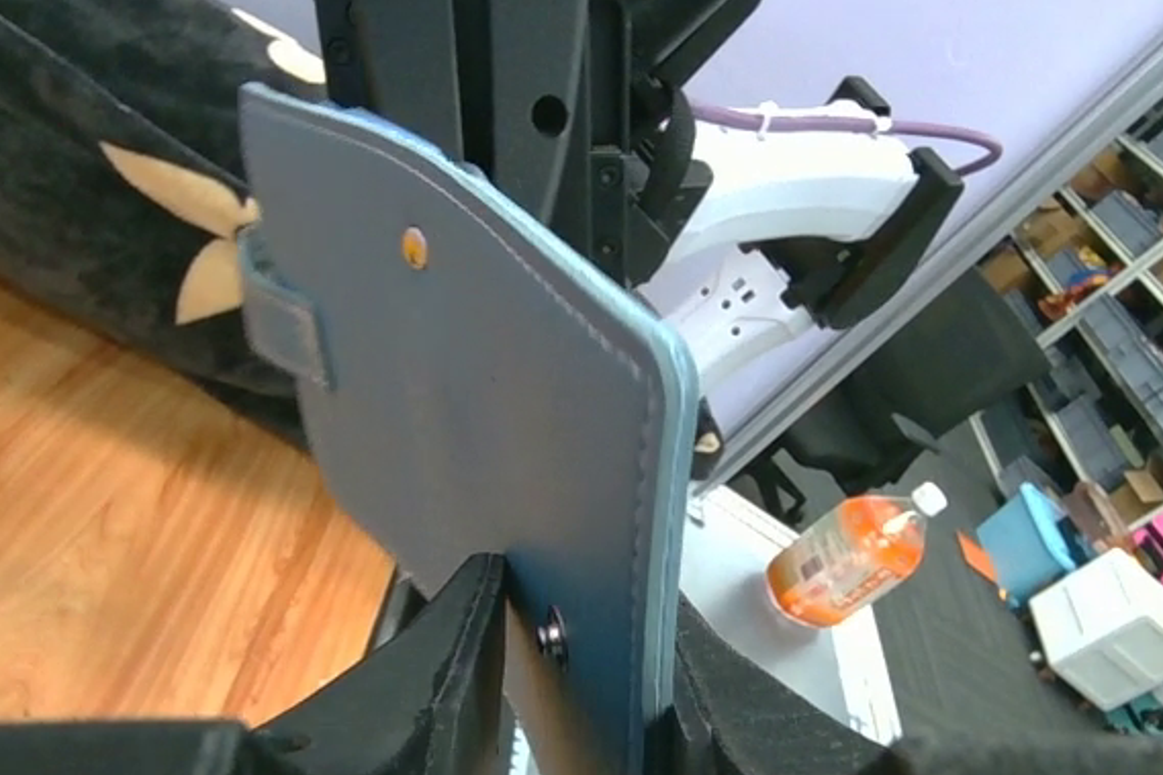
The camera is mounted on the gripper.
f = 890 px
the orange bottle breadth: 97 millimeters
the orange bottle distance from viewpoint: 895 millimeters
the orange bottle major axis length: 208 millimeters
